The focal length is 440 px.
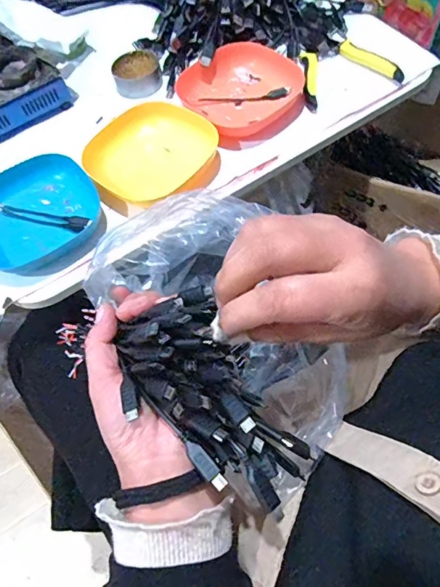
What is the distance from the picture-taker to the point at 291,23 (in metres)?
0.574

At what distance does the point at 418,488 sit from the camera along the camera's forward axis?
0.200 meters

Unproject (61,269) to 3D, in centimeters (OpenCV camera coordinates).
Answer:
(-16.9, -2.5, 46.5)

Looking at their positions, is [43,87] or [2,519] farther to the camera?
[2,519]

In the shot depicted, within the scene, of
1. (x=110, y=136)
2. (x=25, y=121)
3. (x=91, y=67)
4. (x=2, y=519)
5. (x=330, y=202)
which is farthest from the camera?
(x=2, y=519)

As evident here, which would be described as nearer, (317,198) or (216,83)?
(216,83)

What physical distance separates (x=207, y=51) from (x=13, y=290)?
37.3 cm

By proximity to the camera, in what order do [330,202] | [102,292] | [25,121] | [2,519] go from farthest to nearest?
[2,519] > [330,202] > [25,121] > [102,292]

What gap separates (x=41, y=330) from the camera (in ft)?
1.767

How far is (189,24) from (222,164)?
22.6 centimetres

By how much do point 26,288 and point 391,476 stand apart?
0.382 m

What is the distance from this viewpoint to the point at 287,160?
1.642 feet

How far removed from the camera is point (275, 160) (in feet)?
1.644

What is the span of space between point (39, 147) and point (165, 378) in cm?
44.0

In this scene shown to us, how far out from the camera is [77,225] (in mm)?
476

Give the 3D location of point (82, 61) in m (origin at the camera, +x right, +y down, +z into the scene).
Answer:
(-0.198, -0.333, 0.629)

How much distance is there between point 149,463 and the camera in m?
0.250

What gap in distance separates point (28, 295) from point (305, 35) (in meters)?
0.480

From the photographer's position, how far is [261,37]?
56.8 cm

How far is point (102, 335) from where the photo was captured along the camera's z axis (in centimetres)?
28.3

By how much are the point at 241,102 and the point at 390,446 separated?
1.492 ft

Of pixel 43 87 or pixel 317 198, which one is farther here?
pixel 317 198

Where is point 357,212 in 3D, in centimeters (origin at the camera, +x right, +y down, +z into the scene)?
(21.3, -12.5, 67.8)
